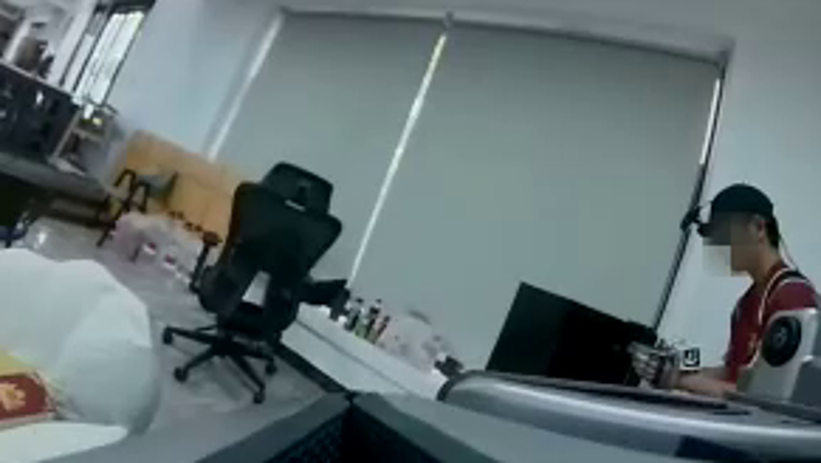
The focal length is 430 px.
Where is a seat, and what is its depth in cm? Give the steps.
Location: (280, 238)
Endpoints: (201, 271), (295, 315)
Span in pixels = √((295 − 201)² + (315 − 271)²) = 104 px
Physical span ≈ 51.5 cm
Depth = focal length × physical span / span in pixels = 430 × 51.5 / 104 = 212.9 cm
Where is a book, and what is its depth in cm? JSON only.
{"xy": [18, 399], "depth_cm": 89.4}
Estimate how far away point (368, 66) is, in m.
3.264
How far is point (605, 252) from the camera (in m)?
2.081
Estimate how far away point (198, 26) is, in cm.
442.3
